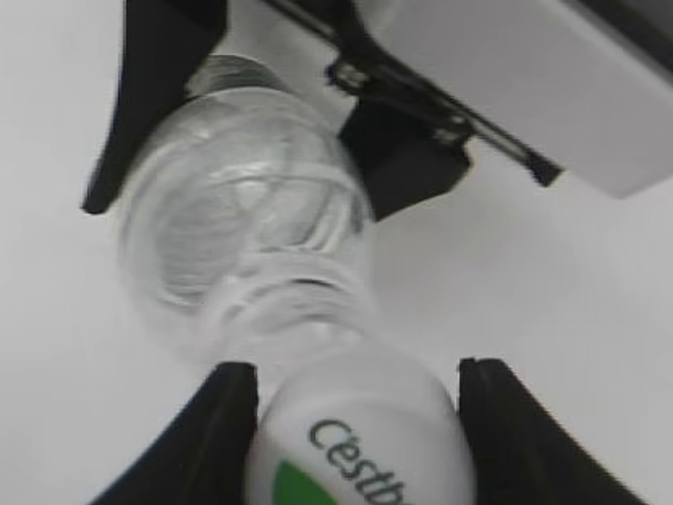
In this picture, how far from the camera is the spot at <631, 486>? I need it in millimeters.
344
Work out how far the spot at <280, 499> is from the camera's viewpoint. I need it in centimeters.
10.0
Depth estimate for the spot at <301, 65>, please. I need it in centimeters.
26.4
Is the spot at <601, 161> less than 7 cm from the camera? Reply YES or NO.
NO.
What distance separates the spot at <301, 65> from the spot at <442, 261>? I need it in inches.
3.5
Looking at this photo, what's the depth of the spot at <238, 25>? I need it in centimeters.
25.6
